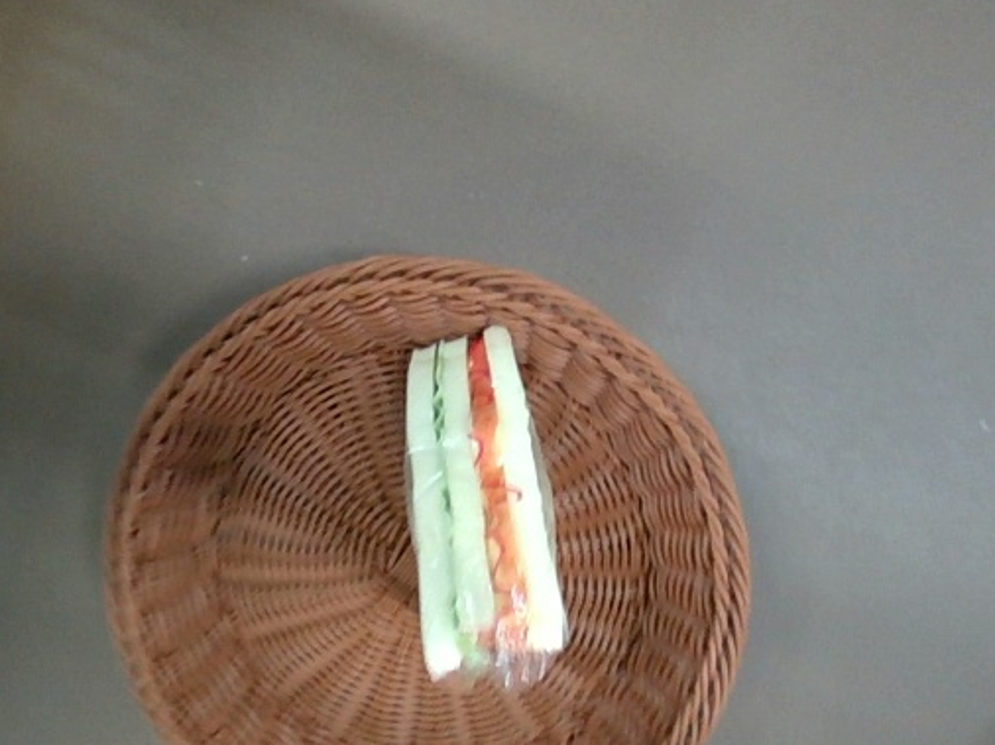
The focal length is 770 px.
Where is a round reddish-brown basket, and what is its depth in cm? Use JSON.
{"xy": [262, 573], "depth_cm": 38.6}
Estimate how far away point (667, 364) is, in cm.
36.9
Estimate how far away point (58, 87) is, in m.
0.369
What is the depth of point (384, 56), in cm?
35.6
